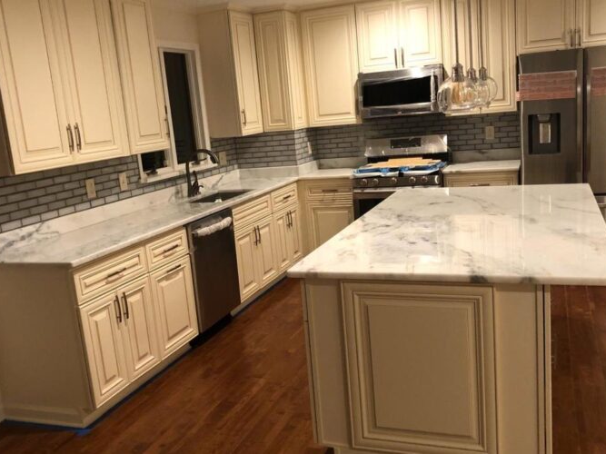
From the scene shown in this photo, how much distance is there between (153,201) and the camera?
4.38m

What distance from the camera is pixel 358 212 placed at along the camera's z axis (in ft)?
17.2

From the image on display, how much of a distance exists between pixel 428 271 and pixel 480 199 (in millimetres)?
1445

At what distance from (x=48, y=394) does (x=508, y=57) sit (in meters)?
4.03

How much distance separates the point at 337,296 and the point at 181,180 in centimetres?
272

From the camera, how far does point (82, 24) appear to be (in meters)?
3.34

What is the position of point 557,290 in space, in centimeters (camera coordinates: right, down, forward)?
(181, 45, 442)

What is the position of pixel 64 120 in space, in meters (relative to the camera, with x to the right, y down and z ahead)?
(-1.22, -0.55, 3.20)

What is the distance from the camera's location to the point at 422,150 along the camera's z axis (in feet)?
18.1

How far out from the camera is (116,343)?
3.13 meters

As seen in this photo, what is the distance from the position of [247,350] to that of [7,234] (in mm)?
1503

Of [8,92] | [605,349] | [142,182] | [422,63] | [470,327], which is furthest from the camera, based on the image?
[422,63]

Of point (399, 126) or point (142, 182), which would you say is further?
point (399, 126)

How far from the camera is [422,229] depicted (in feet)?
8.95

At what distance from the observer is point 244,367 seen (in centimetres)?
356

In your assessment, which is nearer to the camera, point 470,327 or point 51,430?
point 470,327

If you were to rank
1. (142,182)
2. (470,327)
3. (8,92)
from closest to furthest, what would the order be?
(470,327) < (8,92) < (142,182)

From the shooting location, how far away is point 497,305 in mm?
2094

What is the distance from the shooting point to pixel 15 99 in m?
2.92

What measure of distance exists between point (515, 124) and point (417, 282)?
3627 millimetres

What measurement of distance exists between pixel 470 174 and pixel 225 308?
7.38 feet

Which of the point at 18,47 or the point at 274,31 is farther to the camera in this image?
the point at 274,31

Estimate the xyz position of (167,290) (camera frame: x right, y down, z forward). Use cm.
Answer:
(-77, 36, 356)
